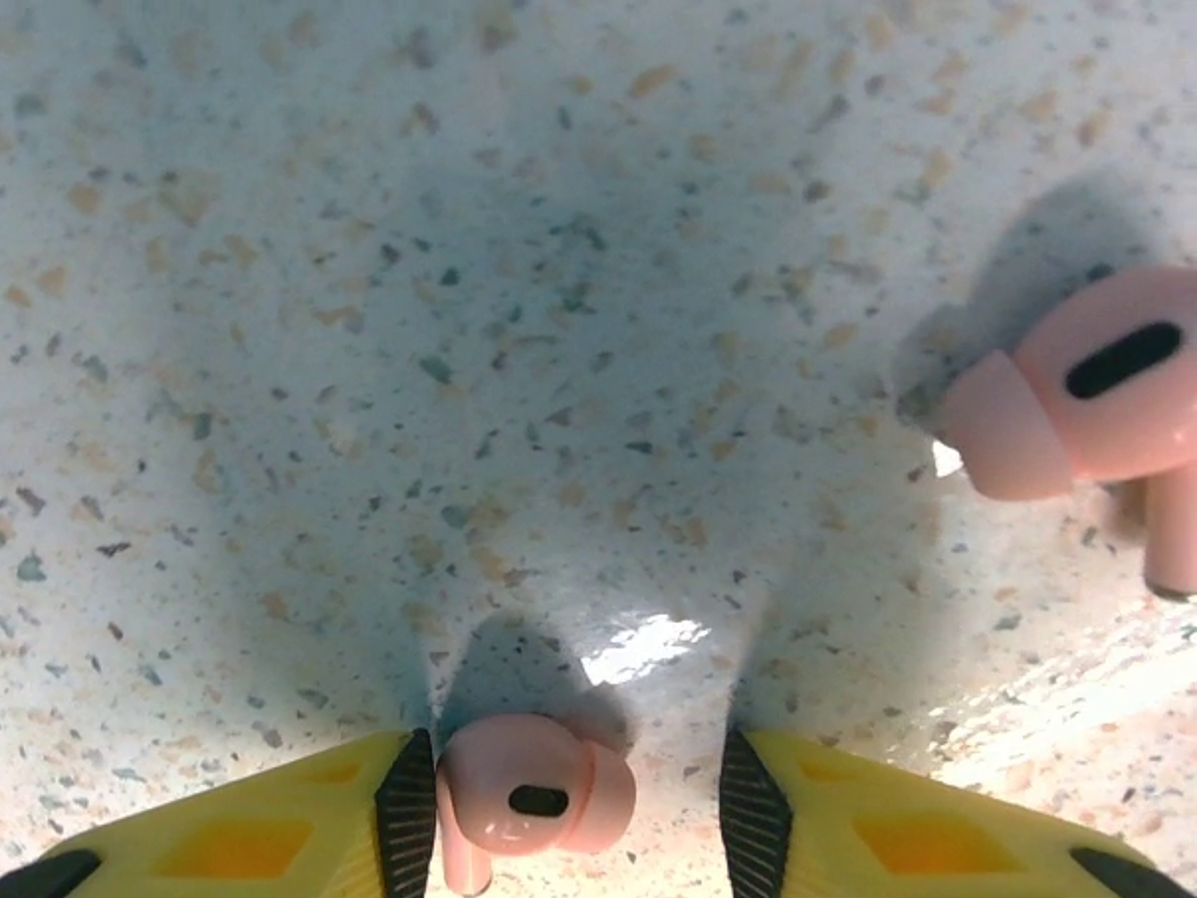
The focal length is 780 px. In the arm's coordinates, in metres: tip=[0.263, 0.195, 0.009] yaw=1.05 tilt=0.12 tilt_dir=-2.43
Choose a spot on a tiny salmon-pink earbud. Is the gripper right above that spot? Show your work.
Tiny salmon-pink earbud: at (526, 787)
Going straight down, the gripper lands at: (577, 771)
Error right in the image ~ -0.005 m
Error up in the image ~ 0.004 m
Image right, in the arm's axes = (cos(yaw), sin(yaw)) = (cos(1.05), sin(1.05)) = (0.498, 0.867)
Image up, in the arm's axes = (-sin(yaw), cos(yaw)) = (-0.867, 0.498)
Move = error right * image right + error up * image up = -0.005 * (0.498, 0.867) + 0.004 * (-0.867, 0.498) = (-0.006, -0.002) m
New position = tip + move = (0.263, 0.195) + (-0.006, -0.002) = (0.257, 0.193) m
Distance to move = sqrt((-0.006)**2 + (-0.002)**2) = 0.006 m
Lined up (within 0.02 m)? 0.006 < 0.02, so yes
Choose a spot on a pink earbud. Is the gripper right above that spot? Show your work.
Pink earbud: at (1092, 401)
Going straight down, the gripper lands at: (577, 771)
Error right in the image ~ 0.040 m
Error up in the image ~ 0.051 m
Image right, in the arm's axes = (cos(yaw), sin(yaw)) = (cos(1.05), sin(1.05)) = (0.498, 0.867)
Image up, in the arm's axes = (-sin(yaw), cos(yaw)) = (-0.867, 0.498)
Move = error right * image right + error up * image up = 0.040 * (0.498, 0.867) + 0.051 * (-0.867, 0.498) = (-0.024, 0.060) m
New position = tip + move = (0.263, 0.195) + (-0.024, 0.060) = (0.239, 0.255) m
Distance to move = sqrt((-0.024)**2 + 0.060**2) = 0.065 m
Lined up (within 0.02 m)? 0.065 >= 0.02, so no
